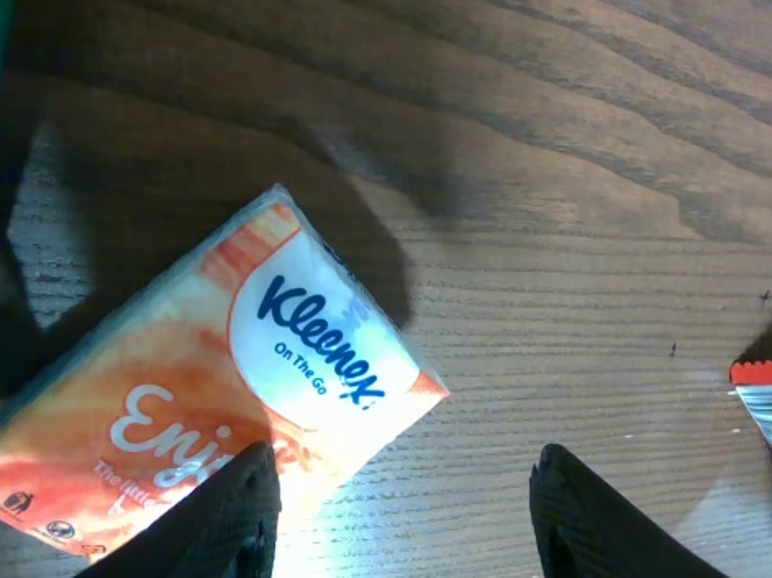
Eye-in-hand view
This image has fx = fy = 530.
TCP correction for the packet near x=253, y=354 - 0.024 m to the left and 0.023 m up
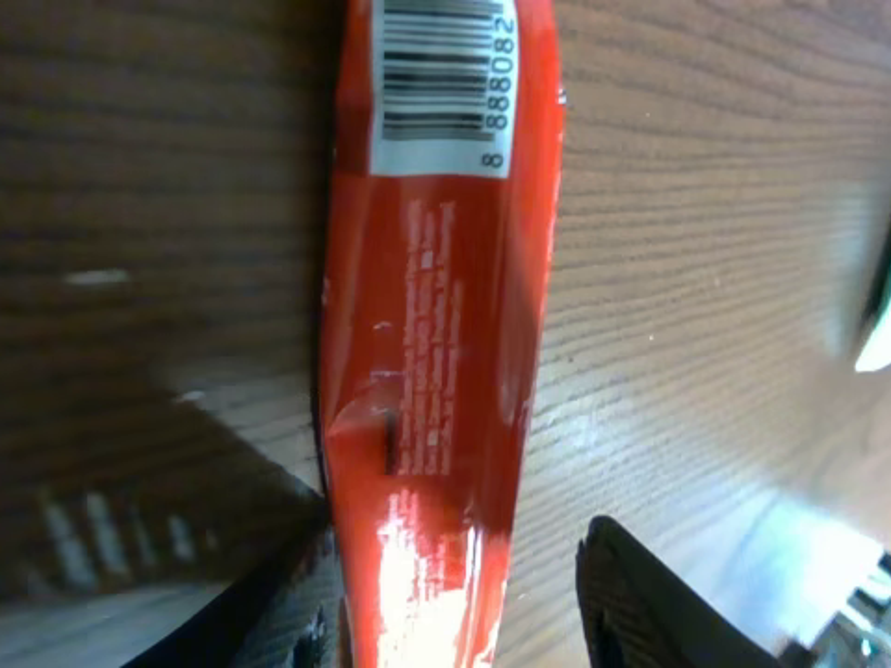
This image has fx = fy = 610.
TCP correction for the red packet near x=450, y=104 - 0.001 m to the right and 0.066 m up
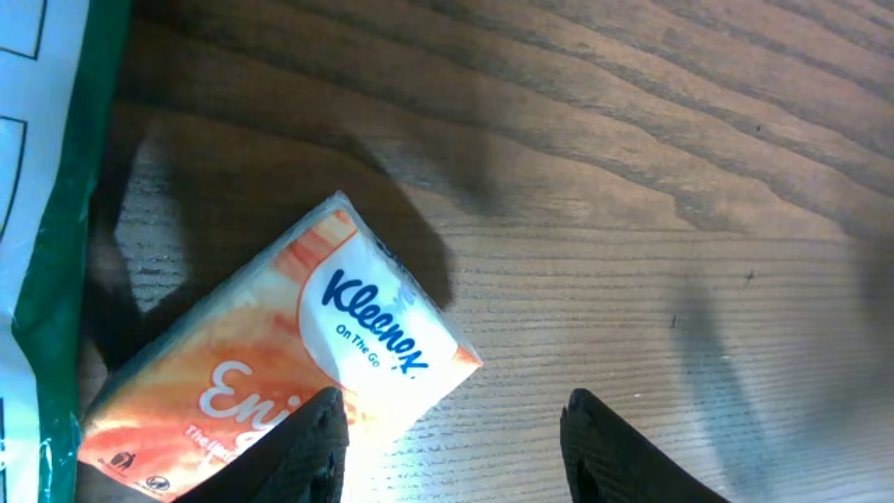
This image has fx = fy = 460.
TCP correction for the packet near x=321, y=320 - 0.025 m to the left and 0.020 m up
